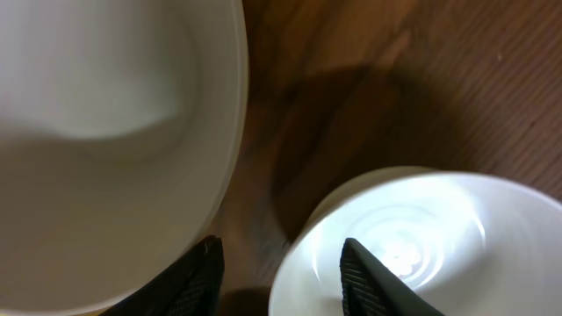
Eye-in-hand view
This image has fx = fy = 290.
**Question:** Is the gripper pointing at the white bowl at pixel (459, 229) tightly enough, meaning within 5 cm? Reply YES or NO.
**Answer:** NO.

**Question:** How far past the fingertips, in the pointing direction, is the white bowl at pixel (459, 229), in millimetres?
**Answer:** 41

